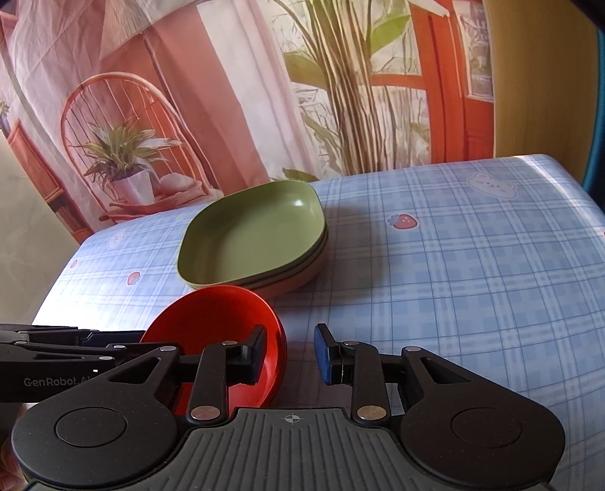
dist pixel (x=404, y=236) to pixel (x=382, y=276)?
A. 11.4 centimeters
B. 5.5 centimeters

B. 5.5 centimeters

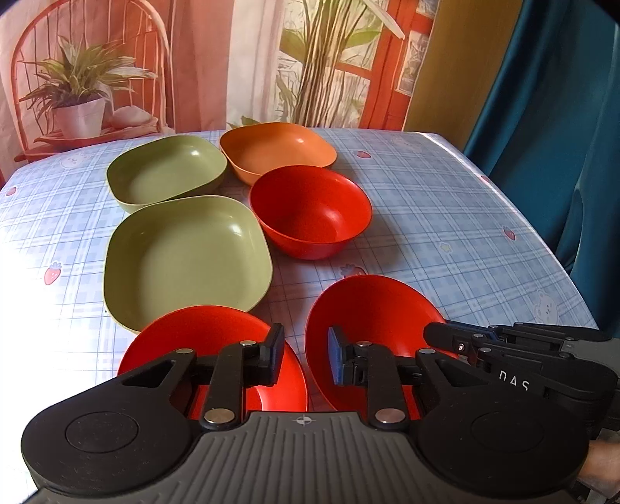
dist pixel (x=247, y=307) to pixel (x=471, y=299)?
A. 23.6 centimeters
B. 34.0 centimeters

A. 23.6 centimeters

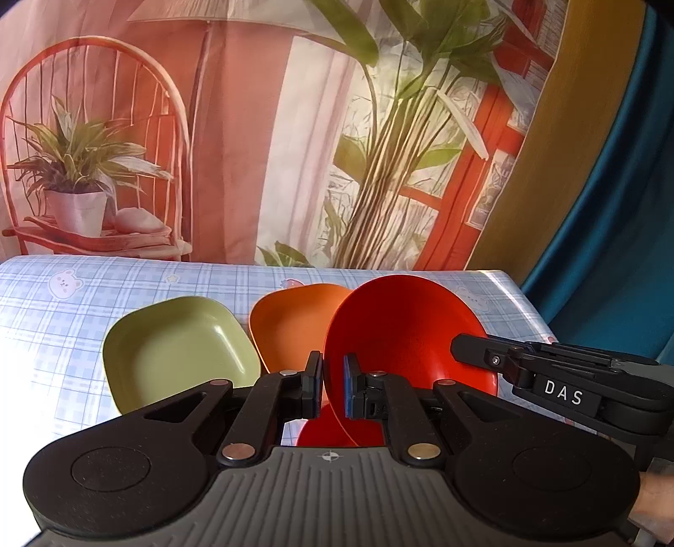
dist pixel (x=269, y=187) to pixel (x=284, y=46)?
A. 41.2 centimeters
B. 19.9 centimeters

B. 19.9 centimeters

